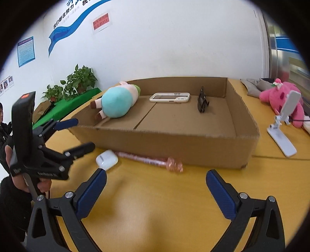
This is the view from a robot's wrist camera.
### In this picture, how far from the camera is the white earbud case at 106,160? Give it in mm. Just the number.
218

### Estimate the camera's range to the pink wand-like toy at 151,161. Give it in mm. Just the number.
211

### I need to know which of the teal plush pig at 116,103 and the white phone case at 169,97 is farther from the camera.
white phone case

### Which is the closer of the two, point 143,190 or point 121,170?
point 143,190

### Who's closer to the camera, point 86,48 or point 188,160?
point 188,160

